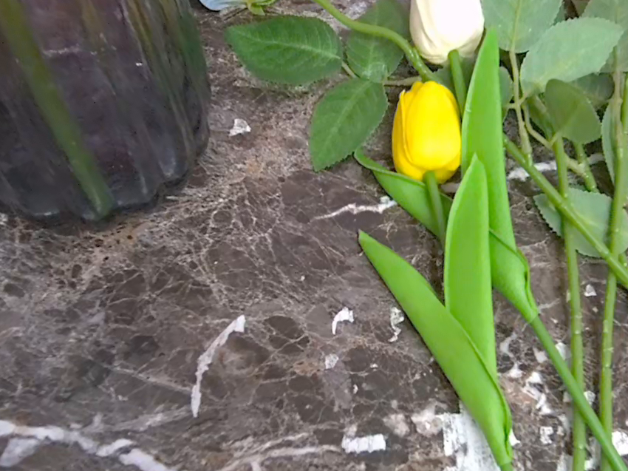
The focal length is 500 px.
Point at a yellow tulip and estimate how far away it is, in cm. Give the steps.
Position in the image: (427, 114)
Edge pixels: (426, 82), (426, 172)
Size in pixels = 172 - 82 = 90 px
Physical size ≈ 4.2 cm
Distance from the camera = focal length · physical size / size in pixels = 500 · 4.2 / 90 = 23.3 cm
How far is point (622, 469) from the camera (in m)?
0.212
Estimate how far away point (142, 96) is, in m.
0.165
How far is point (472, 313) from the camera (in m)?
0.213
